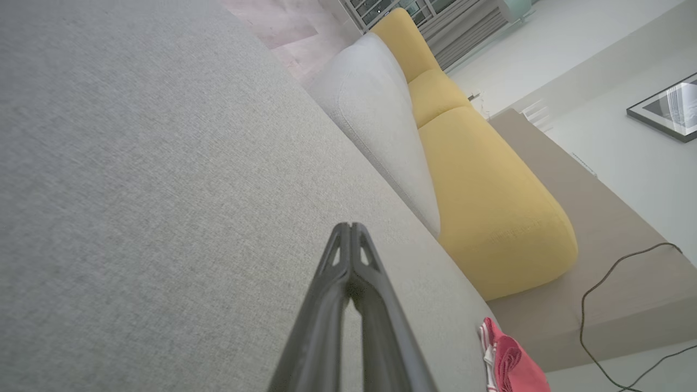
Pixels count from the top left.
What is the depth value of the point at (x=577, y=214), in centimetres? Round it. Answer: Maybe 97 centimetres.
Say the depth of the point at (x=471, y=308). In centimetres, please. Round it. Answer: It's about 52 centimetres away.
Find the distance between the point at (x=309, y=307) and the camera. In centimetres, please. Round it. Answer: The camera is 7 centimetres from the point at (x=309, y=307).
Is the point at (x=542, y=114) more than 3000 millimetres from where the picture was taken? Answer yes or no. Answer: no
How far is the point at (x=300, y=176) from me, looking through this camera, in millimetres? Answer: Looks like 278 millimetres.
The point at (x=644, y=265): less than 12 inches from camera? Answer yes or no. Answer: no
